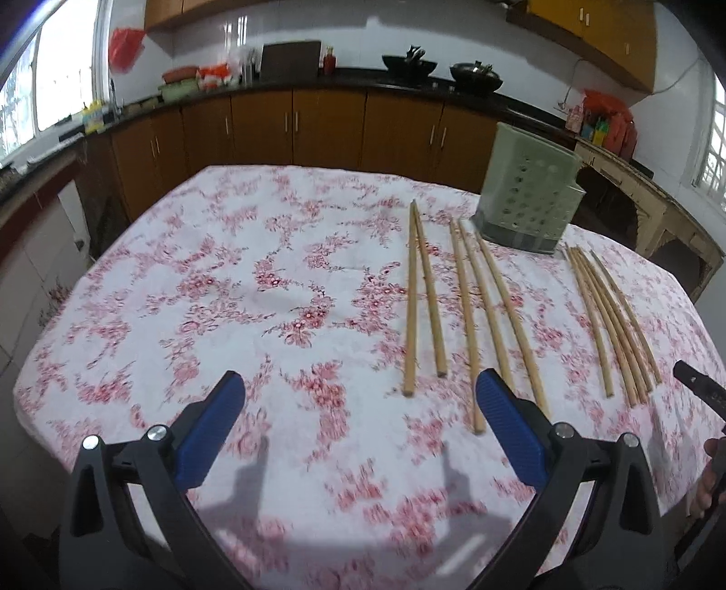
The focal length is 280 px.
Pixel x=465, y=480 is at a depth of 133 millimeters.
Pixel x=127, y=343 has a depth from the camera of 170 millimeters.
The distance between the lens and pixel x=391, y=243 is 296 millimeters.
